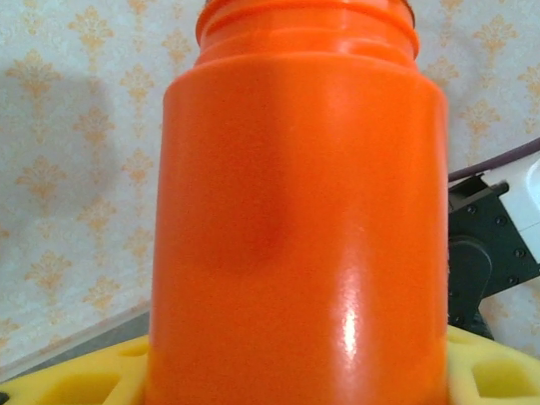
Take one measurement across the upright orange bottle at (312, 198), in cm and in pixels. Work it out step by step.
Real size ≈ 4.6 cm
Edge pixels: (158, 198), (446, 199)
Apparent size = √((446 - 158)² + (199 - 198)²) = 288 px
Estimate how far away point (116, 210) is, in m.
0.59
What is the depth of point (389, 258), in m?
0.05
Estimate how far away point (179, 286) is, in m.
0.06
